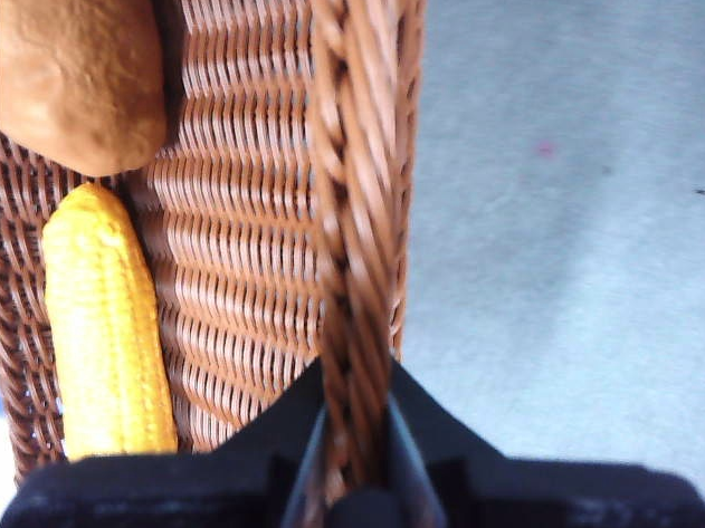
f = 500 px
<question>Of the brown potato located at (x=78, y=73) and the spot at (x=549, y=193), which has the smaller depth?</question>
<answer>the brown potato located at (x=78, y=73)</answer>
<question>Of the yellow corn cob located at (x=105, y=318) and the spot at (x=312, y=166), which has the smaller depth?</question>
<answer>the spot at (x=312, y=166)</answer>
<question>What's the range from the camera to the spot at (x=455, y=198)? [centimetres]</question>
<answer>roughly 31.2 centimetres</answer>
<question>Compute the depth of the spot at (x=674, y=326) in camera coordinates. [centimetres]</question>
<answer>roughly 30.2 centimetres</answer>
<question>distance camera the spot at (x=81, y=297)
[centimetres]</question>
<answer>roughly 19.0 centimetres</answer>
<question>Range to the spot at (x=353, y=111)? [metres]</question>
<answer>roughly 0.090 metres</answer>
